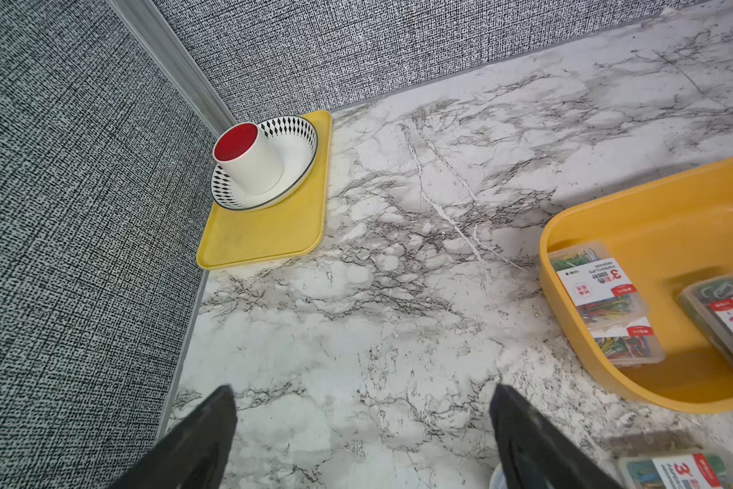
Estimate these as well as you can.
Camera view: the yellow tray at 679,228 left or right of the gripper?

right

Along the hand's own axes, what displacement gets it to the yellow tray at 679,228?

324 millimetres to the right, 38 millimetres down, 201 millimetres forward

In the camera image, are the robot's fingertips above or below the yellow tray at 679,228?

Below

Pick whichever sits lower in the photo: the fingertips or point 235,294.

The fingertips

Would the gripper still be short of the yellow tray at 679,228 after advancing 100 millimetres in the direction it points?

Yep

